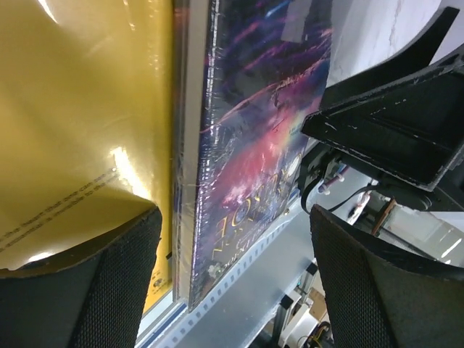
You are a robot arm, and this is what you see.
Looking at the gripper, is the yellow book at (85, 63) off to its left or its right?
left
Tell me the distance between the camera and the yellow book at (85, 63). Answer in cm.
8.7 cm
